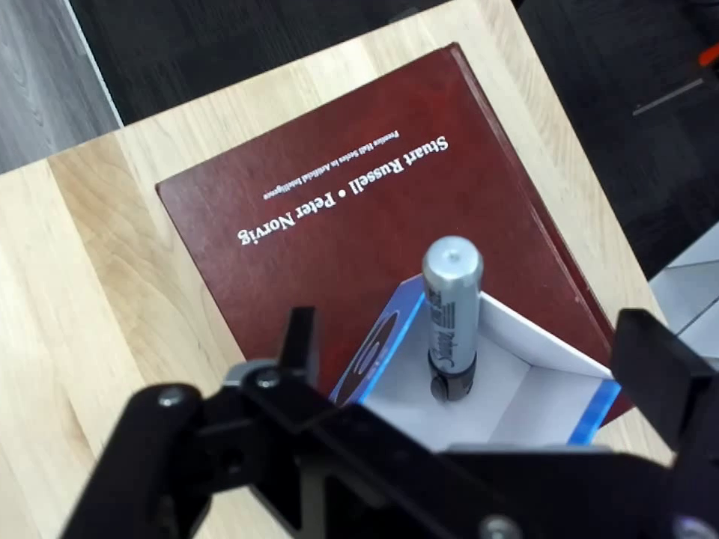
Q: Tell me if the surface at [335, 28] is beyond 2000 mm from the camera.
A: nope
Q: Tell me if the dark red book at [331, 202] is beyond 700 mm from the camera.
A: nope
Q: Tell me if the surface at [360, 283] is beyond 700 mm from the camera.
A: nope
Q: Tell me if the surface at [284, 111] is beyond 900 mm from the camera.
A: nope
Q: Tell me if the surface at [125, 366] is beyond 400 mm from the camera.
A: nope
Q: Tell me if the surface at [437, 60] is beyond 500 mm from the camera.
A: nope
